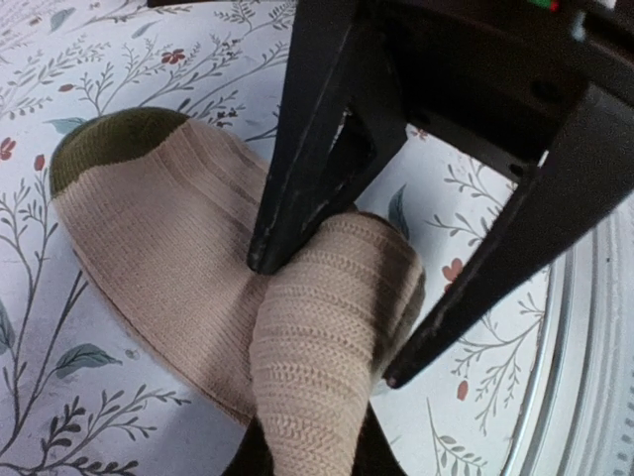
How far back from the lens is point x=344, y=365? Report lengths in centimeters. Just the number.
6.9
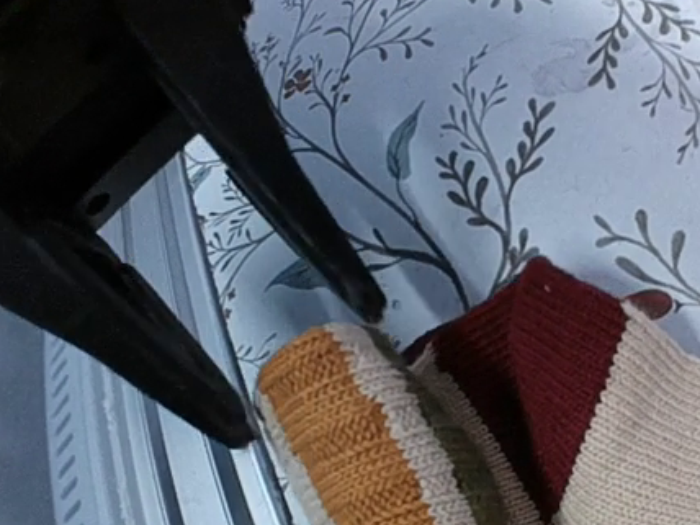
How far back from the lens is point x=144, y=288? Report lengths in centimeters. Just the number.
13.2
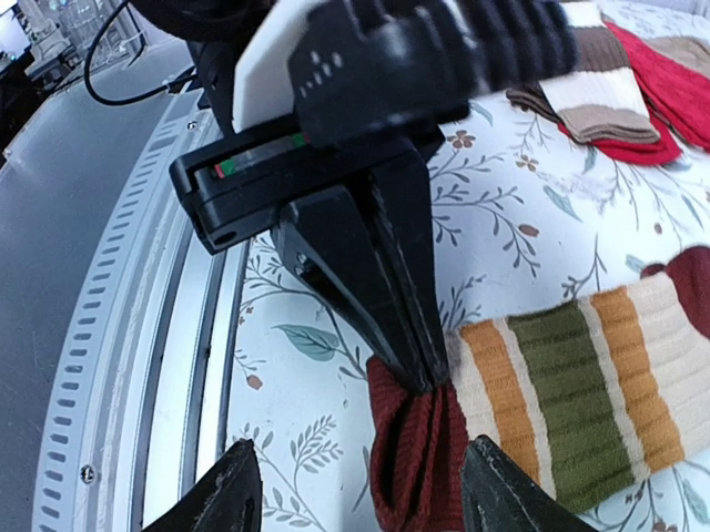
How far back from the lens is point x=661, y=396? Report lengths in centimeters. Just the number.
11.3
